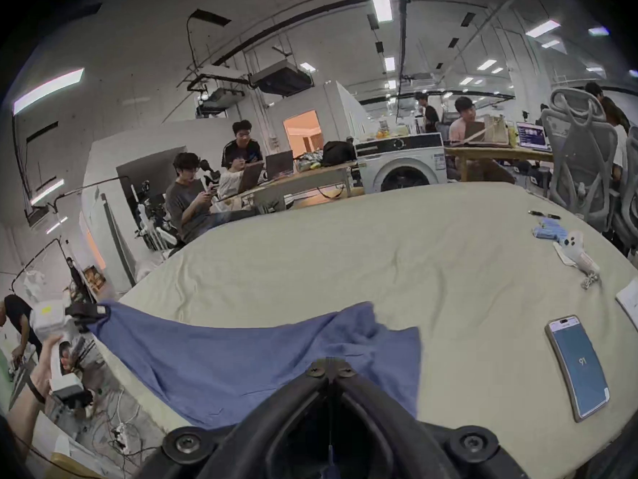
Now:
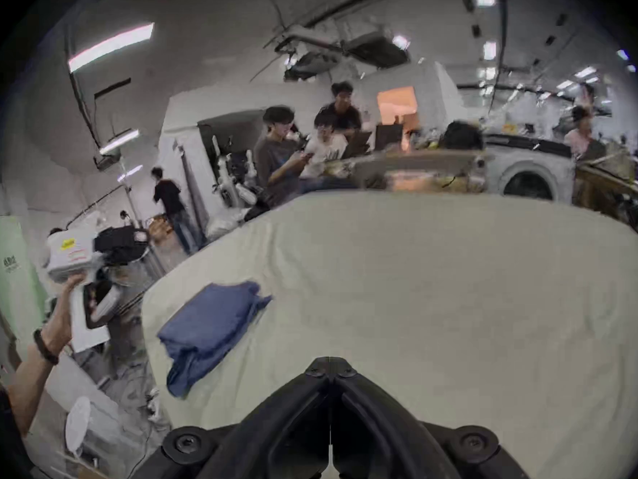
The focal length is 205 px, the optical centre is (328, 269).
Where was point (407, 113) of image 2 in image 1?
[314, 134]
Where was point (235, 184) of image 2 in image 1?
[156, 228]
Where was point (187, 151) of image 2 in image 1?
[109, 198]
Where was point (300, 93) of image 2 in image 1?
[211, 128]
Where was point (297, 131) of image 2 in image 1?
[208, 169]
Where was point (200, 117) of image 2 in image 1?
[120, 162]
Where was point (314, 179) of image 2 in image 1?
[221, 213]
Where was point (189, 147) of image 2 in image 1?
[111, 195]
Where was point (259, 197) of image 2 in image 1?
[177, 237]
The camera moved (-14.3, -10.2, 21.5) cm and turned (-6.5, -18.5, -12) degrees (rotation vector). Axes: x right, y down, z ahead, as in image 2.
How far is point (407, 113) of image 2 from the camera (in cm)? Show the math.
In image 1: (314, 134)
Lens distortion: too large to triangulate
Estimated depth ≈ 440.5 cm
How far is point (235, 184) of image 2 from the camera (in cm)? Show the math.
In image 1: (156, 228)
Lens distortion: too large to triangulate
Estimated depth ≈ 271.7 cm
